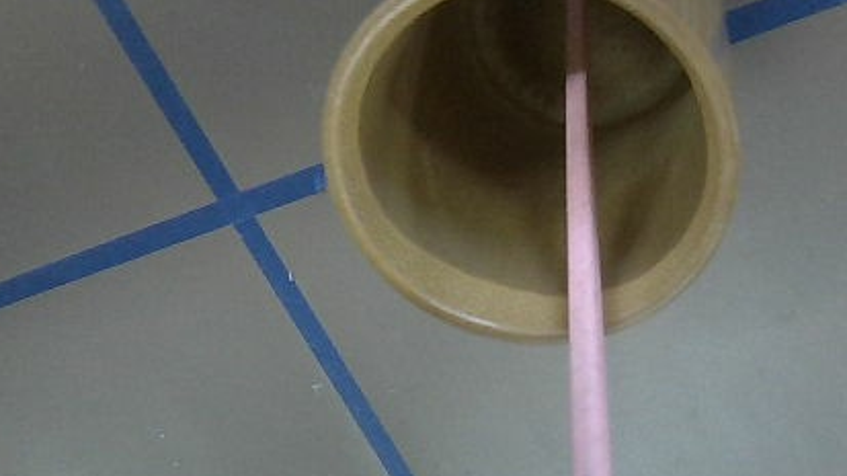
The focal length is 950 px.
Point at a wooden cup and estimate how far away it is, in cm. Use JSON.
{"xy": [446, 130], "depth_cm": 24.8}
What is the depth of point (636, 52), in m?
0.286
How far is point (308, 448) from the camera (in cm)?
40.2
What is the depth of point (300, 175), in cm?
33.7
